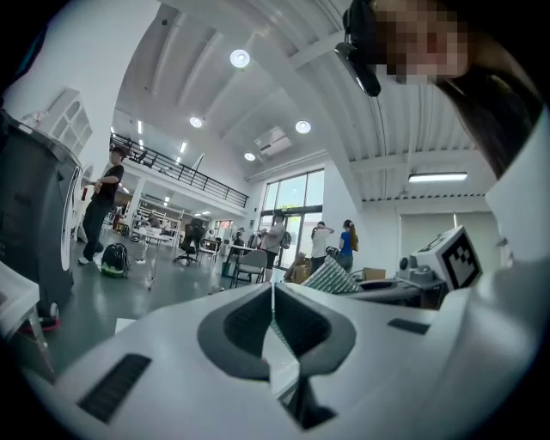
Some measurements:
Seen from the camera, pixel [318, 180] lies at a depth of 5.09 m.
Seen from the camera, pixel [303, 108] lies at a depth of 1.18 m.
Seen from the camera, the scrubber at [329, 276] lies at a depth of 0.15 m.
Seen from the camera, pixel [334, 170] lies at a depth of 4.33 m.
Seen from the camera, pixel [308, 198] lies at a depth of 5.21 m.
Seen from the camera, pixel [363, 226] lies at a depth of 3.30 m.
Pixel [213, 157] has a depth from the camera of 6.14 m.
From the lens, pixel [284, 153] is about 5.83 m away.
